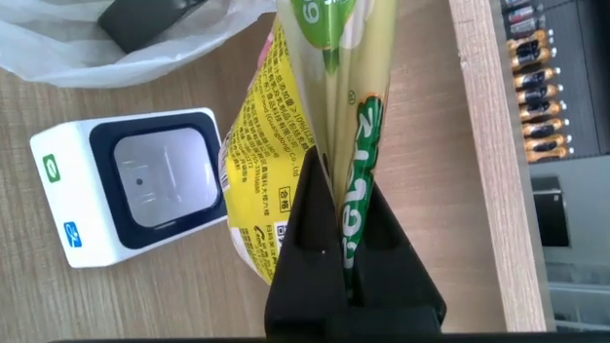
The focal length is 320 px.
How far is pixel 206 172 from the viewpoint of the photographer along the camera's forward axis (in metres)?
0.25

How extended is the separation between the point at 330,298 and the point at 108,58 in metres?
0.28

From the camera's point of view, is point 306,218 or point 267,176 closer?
point 306,218

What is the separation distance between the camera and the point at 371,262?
7.4cm

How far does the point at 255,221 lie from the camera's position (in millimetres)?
131

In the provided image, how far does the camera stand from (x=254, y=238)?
133 millimetres

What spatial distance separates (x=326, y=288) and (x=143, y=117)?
0.662 ft

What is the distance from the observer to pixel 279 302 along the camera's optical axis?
2.62 inches

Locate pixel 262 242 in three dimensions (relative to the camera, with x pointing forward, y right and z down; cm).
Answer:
(13.0, -1.8, 2.9)

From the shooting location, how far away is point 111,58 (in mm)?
255

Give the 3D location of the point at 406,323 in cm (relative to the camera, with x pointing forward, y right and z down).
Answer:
(6.0, 1.9, 2.9)

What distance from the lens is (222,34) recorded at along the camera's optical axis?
0.24m

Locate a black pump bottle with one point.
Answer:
(152, 20)

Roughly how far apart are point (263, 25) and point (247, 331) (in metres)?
0.35

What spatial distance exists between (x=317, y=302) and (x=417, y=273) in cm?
2.4

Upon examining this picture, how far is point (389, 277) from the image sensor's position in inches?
2.78
